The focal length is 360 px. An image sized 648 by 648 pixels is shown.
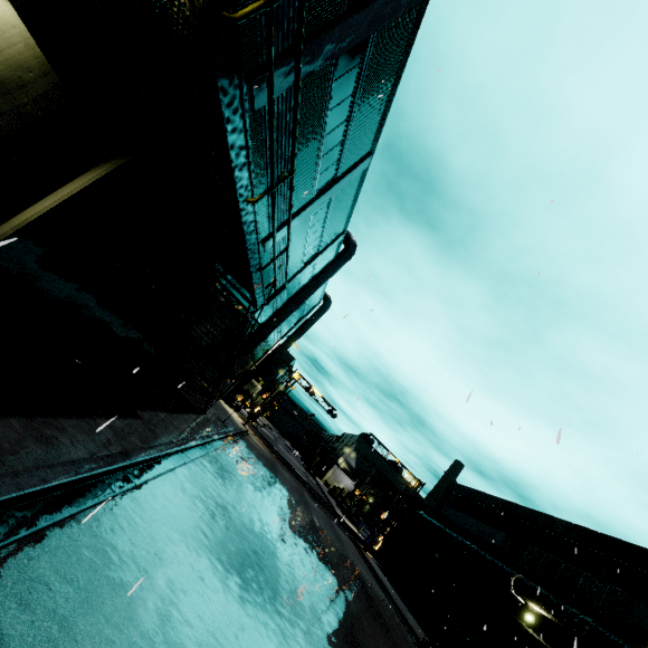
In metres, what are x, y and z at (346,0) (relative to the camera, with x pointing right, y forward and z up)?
(0.58, 8.69, 8.17)

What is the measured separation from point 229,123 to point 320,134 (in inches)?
368

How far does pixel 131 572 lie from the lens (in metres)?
5.39

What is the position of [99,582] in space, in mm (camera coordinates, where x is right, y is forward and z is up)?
(-2862, 4742, -3288)

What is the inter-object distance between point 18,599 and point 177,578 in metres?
3.04

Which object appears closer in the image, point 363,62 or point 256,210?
point 256,210

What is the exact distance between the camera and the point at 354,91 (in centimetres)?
1243

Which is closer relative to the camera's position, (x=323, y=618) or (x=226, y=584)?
(x=226, y=584)

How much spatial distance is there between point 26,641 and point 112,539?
2288 millimetres

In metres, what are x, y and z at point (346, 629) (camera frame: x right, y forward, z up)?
(0.74, 11.79, -9.71)

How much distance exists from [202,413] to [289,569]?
10962 millimetres

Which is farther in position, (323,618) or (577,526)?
(577,526)

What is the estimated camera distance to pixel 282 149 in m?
11.5

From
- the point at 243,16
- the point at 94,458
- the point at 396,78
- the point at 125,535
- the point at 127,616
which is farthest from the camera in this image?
the point at 396,78

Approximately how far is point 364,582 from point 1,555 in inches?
920

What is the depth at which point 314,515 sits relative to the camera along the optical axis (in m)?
28.2

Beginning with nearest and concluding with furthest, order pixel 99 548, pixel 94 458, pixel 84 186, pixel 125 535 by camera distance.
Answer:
pixel 99 548
pixel 125 535
pixel 94 458
pixel 84 186

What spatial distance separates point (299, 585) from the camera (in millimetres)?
11390

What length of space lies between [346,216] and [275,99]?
14.2 m

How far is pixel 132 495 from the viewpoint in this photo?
722 centimetres

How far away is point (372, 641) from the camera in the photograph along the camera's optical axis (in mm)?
13146

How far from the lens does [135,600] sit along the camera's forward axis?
5020 millimetres

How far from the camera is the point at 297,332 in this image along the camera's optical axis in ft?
127
